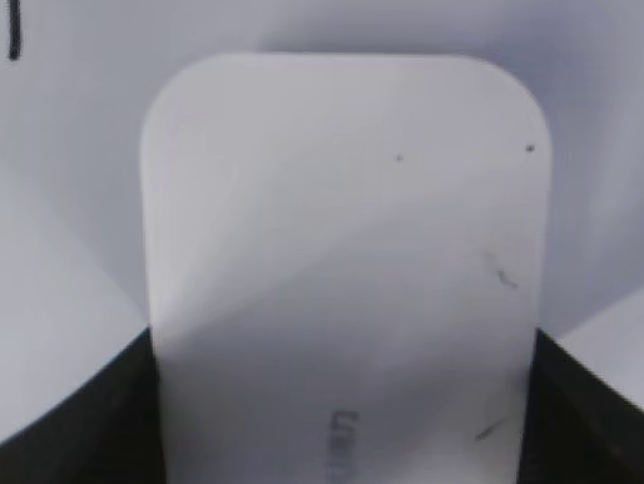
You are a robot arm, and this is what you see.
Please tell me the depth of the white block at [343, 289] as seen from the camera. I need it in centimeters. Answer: 9.7 centimeters
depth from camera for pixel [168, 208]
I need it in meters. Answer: 0.096 meters
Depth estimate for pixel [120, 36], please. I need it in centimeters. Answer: 11.5 centimeters
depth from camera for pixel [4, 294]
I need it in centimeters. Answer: 13.8 centimeters
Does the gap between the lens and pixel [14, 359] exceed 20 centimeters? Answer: no
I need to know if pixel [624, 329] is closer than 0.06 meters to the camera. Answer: no
